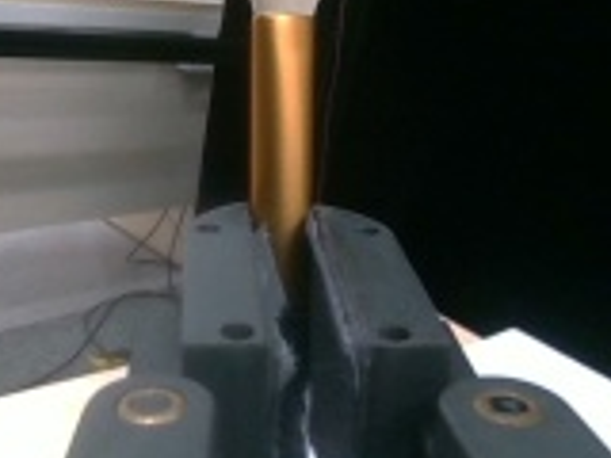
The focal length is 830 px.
nearer the camera, the point at 101,32 or the point at 246,311: point at 246,311
the point at 429,74 distance from lens (metres): 1.53
depth to the brush near 280,55 (metres): 0.08
